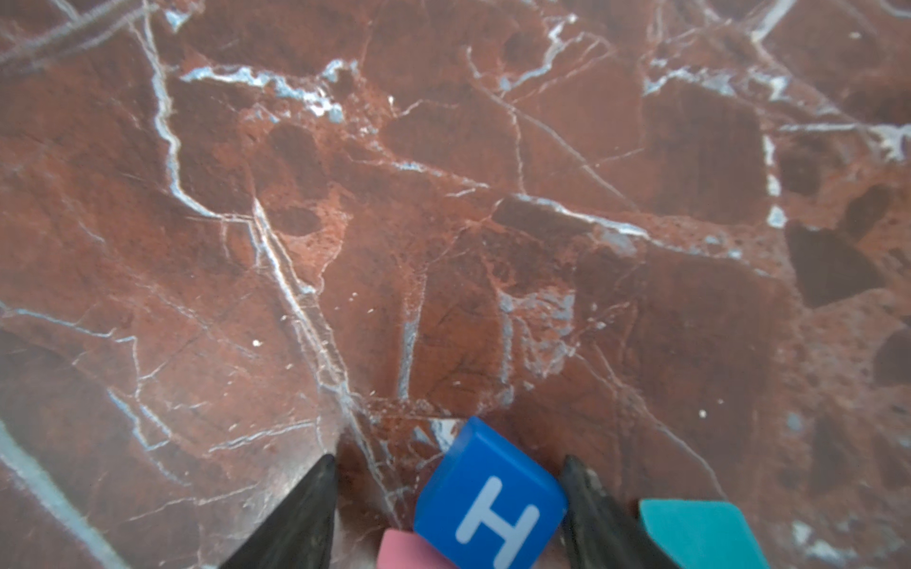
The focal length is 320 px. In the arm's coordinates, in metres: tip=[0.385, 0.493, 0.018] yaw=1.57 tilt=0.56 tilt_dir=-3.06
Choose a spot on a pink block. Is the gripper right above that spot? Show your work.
Pink block: at (404, 549)
Going straight down, the gripper lands at: (440, 470)
Offset right in the picture ≈ -0.011 m
Offset up in the picture ≈ -0.021 m
Picture right, in the arm's axes = (cos(yaw), sin(yaw)) = (cos(1.57), sin(1.57)) = (0.001, 1.000)
Picture up, in the arm's axes = (-sin(yaw), cos(yaw)) = (-1.000, 0.001)
Move = offset right × picture right + offset up × picture up = -0.011 × (0.001, 1.000) + (-0.021) × (-1.000, 0.001) = (0.021, -0.011) m
Goal = tip + move = (0.385, 0.493) + (0.021, -0.011) = (0.406, 0.482) m
Distance to move = √(0.021² + (-0.011)²) = 0.024 m
Lined up (within 0.02 m)? 0.024 ≥ 0.02, so no
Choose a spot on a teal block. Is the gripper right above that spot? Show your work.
Teal block: at (700, 532)
Going straight down, the gripper lands at: (440, 470)
Offset right in the picture ≈ 0.073 m
Offset up in the picture ≈ -0.016 m
Picture right, in the arm's axes = (cos(yaw), sin(yaw)) = (cos(1.57), sin(1.57)) = (0.001, 1.000)
Picture up, in the arm's axes = (-sin(yaw), cos(yaw)) = (-1.000, 0.001)
Move = offset right × picture right + offset up × picture up = 0.073 × (0.001, 1.000) + (-0.016) × (-1.000, 0.001) = (0.016, 0.073) m
Goal = tip + move = (0.385, 0.493) + (0.016, 0.073) = (0.401, 0.566) m
Distance to move = √(0.016² + 0.073²) = 0.075 m
Lined up (within 0.02 m)? 0.075 ≥ 0.02, so no
